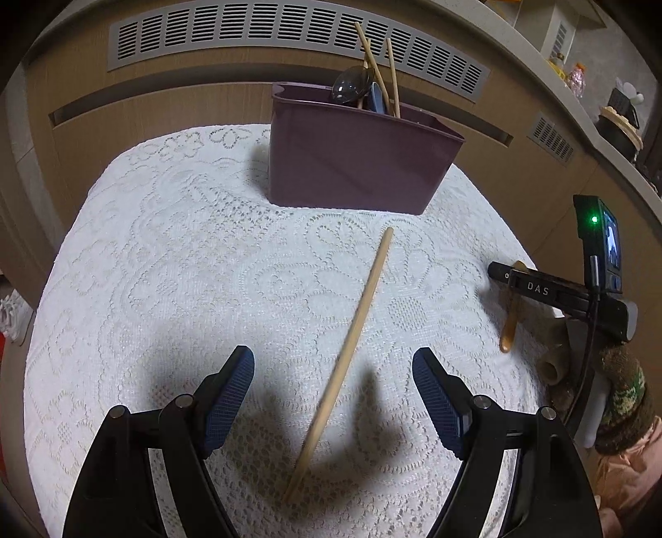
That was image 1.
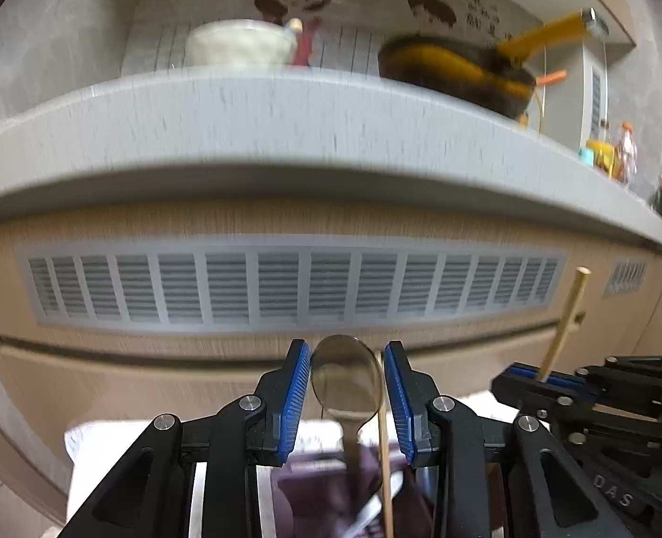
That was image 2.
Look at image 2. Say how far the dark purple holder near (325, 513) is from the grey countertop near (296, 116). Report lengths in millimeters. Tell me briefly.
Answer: They're about 235 mm apart.
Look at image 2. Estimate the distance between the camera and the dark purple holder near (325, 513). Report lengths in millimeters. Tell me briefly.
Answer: Depth: 135 mm.
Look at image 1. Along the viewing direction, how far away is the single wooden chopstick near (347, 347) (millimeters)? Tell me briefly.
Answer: Looks like 159 mm.
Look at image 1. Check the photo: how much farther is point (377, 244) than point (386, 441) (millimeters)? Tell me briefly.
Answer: Estimated 102 mm.
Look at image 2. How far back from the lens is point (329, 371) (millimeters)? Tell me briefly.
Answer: The camera is 123 mm from point (329, 371).
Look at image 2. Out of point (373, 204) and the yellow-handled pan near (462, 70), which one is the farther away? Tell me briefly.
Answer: The yellow-handled pan near (462, 70) is further.
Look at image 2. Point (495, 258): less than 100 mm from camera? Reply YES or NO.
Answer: NO
